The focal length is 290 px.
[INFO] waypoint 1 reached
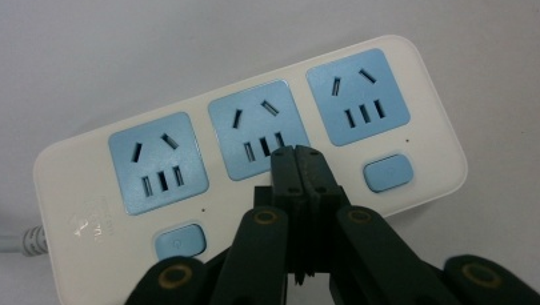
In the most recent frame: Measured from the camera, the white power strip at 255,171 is 112 millimeters away.
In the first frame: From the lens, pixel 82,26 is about 156 millimeters away.
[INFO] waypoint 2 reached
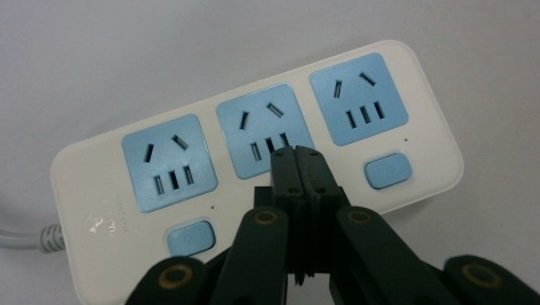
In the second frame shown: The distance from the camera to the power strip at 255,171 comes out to 118 millimeters.
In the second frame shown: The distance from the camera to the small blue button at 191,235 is 114 millimeters.
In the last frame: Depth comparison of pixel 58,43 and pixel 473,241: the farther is pixel 58,43.
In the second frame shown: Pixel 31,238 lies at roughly 126 millimeters from the camera.
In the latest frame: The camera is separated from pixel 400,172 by 117 millimeters.
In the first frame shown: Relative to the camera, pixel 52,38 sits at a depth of 155 millimeters.
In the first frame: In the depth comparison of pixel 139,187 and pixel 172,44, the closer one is pixel 139,187.
